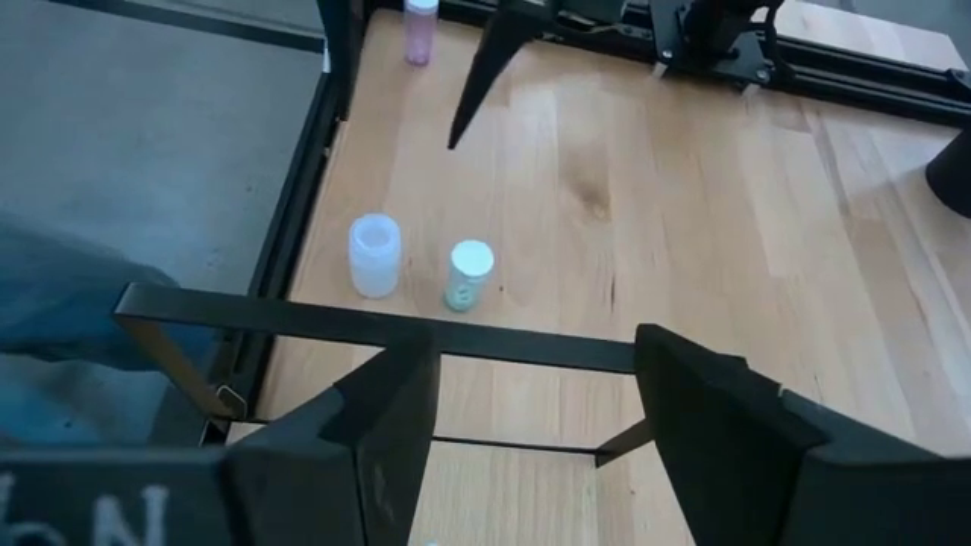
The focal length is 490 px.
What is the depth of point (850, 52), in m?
0.583
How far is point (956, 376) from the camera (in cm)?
40.5
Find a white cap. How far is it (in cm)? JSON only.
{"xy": [474, 260], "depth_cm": 30.5}
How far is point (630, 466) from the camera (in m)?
0.324
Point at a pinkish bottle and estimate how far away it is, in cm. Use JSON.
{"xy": [419, 31], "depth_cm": 43.9}
